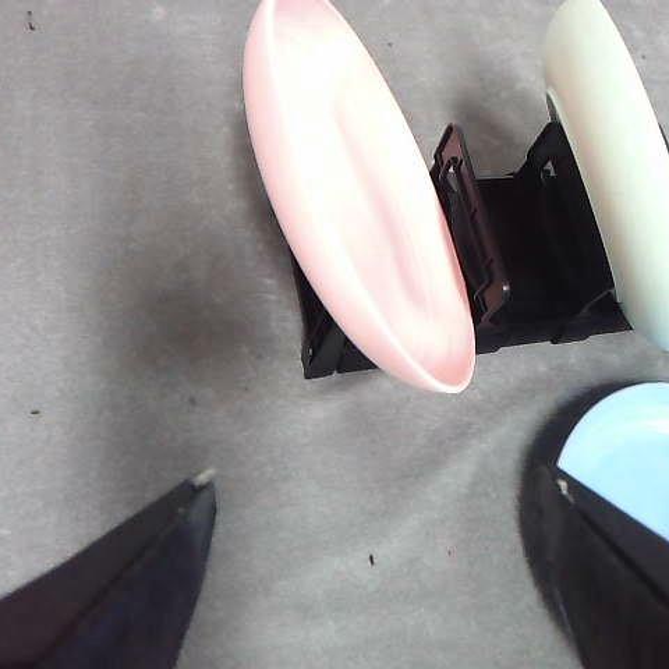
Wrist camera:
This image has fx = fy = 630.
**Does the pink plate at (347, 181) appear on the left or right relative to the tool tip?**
left

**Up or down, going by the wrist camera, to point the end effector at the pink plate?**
up

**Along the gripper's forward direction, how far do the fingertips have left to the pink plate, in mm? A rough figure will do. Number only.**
233

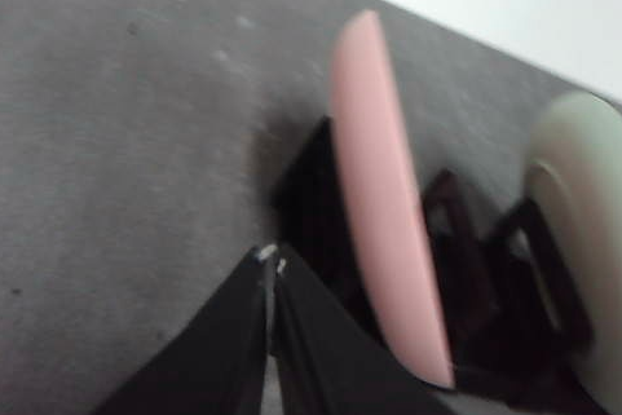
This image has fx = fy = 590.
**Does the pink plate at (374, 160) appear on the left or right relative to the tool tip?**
right

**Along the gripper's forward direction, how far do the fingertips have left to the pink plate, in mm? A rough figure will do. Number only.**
112

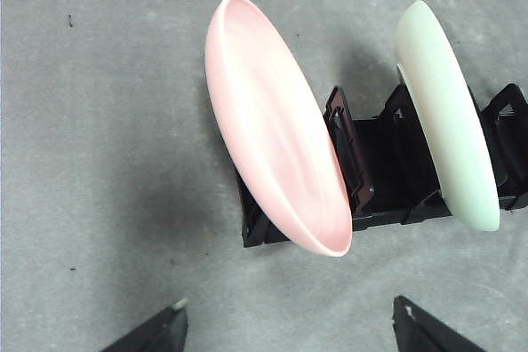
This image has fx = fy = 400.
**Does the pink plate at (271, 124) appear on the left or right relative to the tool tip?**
left

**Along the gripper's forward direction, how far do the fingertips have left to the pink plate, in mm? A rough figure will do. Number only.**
235

